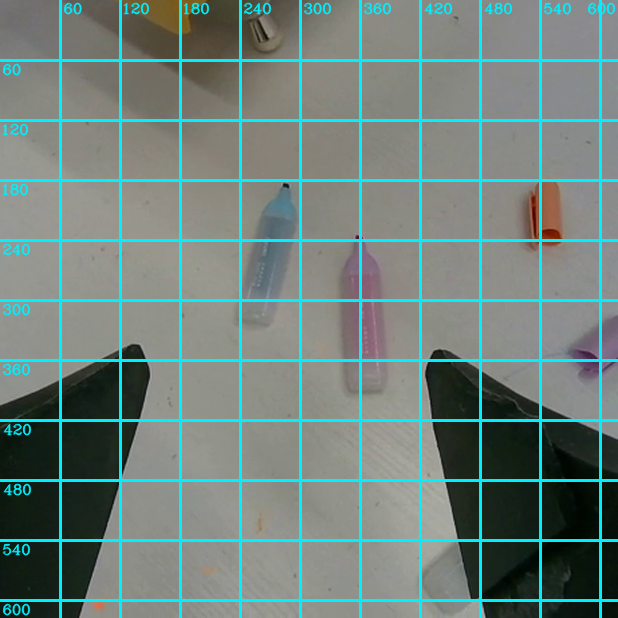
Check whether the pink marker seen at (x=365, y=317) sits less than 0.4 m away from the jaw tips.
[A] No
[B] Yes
B
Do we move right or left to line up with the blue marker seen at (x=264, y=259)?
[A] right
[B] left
B
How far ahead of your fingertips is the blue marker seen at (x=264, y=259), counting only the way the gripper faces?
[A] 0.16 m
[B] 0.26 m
A
